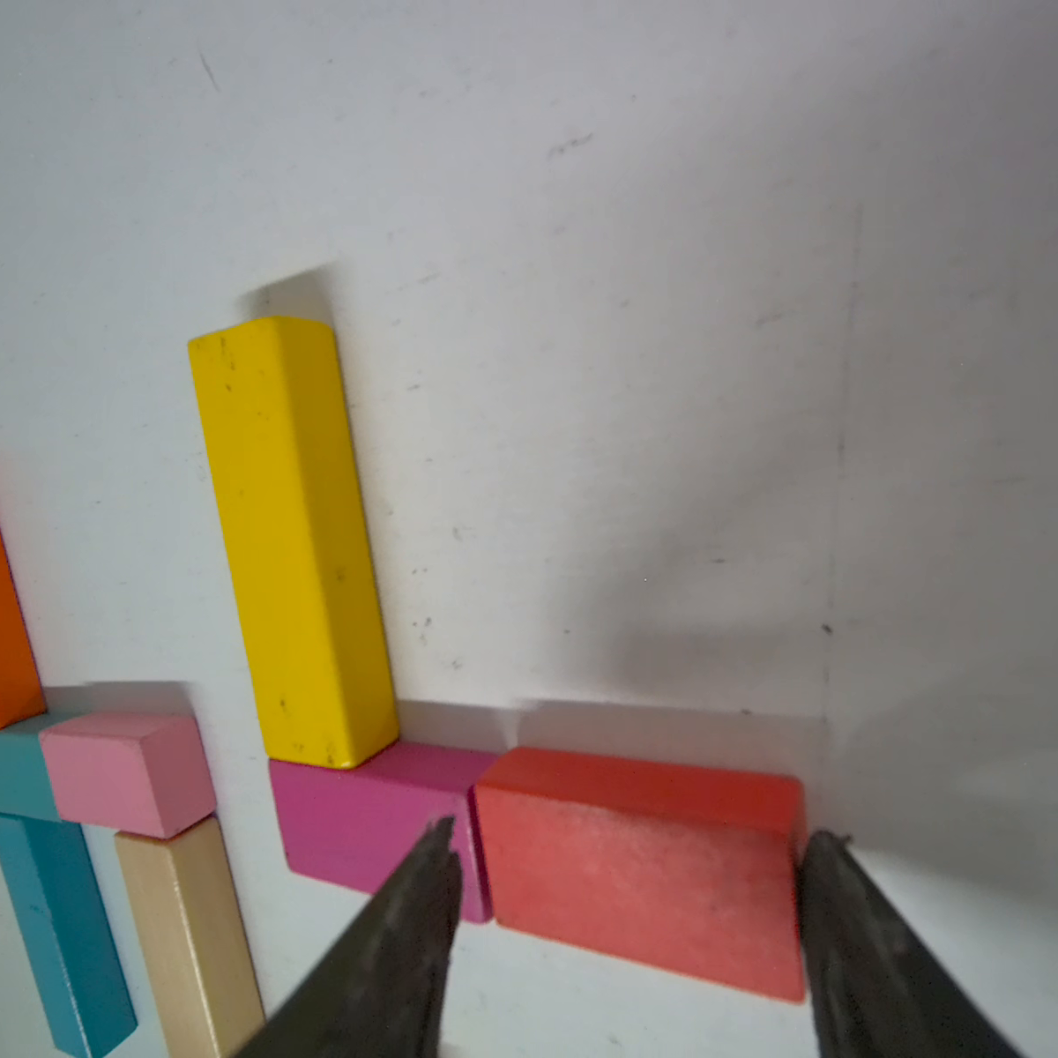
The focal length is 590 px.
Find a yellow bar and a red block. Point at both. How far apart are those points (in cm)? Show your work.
Yellow bar: at (267, 368), depth ≈ 11.9 cm
Red block: at (637, 853), depth ≈ 10.0 cm
Gap across the image ≈ 11.0 cm
Depth gap = 11.9 − 10.0 = 1.9 cm
Straight-line distance = √(gap across the image² + depth gap²) = √(11.0² + 1.9²) = 11.2 cm
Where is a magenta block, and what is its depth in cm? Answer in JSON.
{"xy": [355, 817], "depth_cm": 13.2}
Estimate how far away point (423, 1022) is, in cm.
8.5
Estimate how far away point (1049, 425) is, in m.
0.08
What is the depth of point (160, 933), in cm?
18.0
